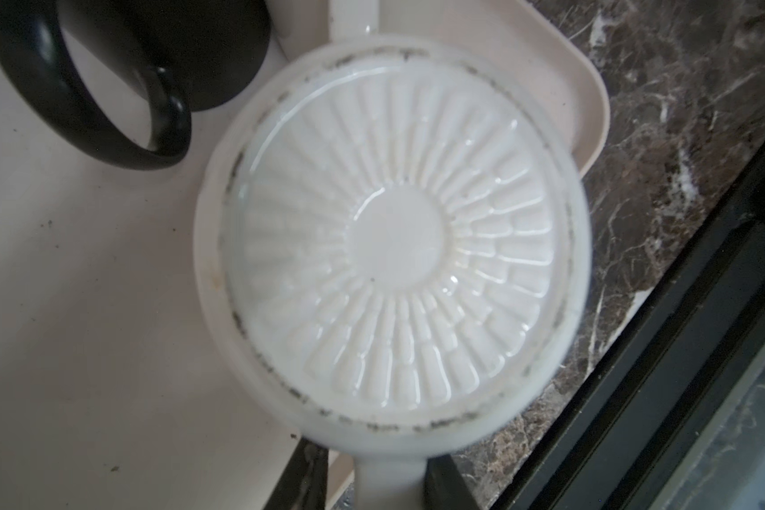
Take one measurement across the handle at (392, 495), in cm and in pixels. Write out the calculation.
Physical span ≈ 1.6 cm
Edges: (355, 495), (422, 495)
Span in the image = 422 − 355 = 67 px
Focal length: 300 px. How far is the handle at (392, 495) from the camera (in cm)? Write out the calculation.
Distance = focal length × physical span ÷ span in the image = 300 × 1.6 ÷ 67 = 7.2 cm
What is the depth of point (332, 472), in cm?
14.0
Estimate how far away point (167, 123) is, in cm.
11.8
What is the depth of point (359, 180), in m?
0.07
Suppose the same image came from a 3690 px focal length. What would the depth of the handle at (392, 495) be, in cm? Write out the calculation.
Distance = focal length × physical span ÷ span in the image = 3690 × 1.6 ÷ 67 = 88.1 cm
